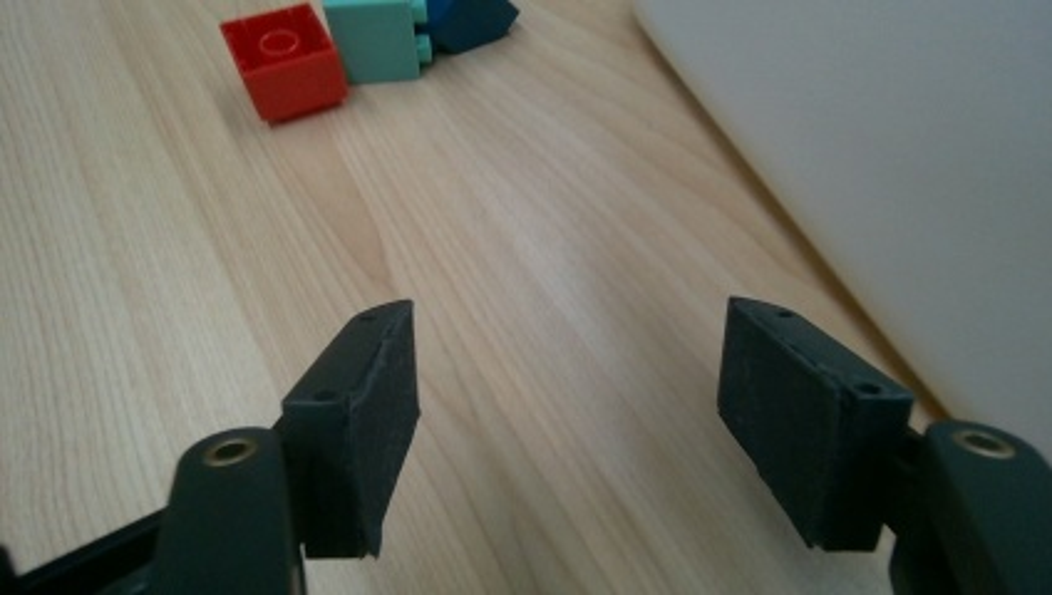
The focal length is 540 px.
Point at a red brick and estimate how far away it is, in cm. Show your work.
Pixel: (284, 60)
Opposite edges: (242, 77), (334, 46)
Span in pixels = sqrt((334 - 242)^2 + (77 - 46)^2) = 97 px
Real span: about 3.1 cm
Depth = focal length * real span / span in pixels = 540 * 3.1 / 97 = 17.3 cm
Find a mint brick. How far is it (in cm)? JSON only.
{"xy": [375, 38], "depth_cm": 18.8}
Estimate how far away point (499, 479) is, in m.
0.131
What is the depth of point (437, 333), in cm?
15.0
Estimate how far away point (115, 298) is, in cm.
15.1
